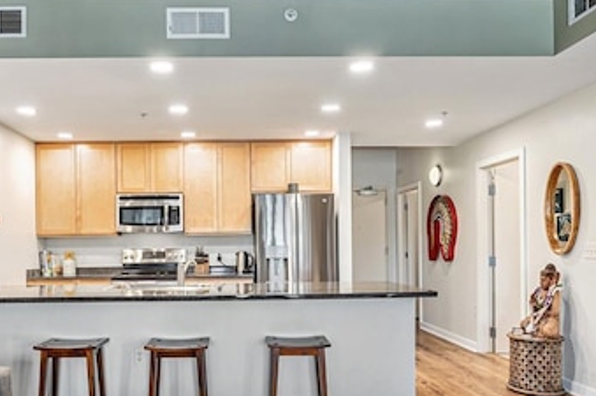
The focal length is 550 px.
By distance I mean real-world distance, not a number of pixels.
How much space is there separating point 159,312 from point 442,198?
181 inches

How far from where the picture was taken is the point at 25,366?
3.64m

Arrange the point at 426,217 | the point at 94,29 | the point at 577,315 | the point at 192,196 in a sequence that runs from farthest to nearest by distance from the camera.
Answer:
the point at 426,217 → the point at 192,196 → the point at 577,315 → the point at 94,29

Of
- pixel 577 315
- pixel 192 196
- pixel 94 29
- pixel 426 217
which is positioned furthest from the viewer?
pixel 426 217

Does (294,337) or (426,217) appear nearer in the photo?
(294,337)

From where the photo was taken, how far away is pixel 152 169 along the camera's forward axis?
6.23m

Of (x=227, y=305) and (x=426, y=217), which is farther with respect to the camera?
(x=426, y=217)

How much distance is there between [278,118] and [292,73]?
4.54 feet

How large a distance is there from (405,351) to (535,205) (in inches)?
87.9

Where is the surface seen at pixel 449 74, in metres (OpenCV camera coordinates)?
(1.06, -0.87, 4.21)

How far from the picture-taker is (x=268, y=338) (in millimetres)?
3701

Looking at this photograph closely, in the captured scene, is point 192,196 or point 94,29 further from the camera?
point 192,196

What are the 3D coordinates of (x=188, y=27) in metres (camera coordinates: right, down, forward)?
(-0.71, -1.09, 3.60)

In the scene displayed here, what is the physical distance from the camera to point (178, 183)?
6249 millimetres

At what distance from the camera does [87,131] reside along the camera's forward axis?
5.62 meters

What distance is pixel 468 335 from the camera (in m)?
6.62

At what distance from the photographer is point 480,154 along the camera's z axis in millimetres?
6480

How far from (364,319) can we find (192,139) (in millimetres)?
3226

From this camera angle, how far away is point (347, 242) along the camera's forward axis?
6.15m

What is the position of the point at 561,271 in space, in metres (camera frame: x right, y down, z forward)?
(2.23, 0.65, 4.99)

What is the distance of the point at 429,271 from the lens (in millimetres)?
7801

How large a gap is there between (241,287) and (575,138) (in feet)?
9.78

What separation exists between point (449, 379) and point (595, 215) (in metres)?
1.85
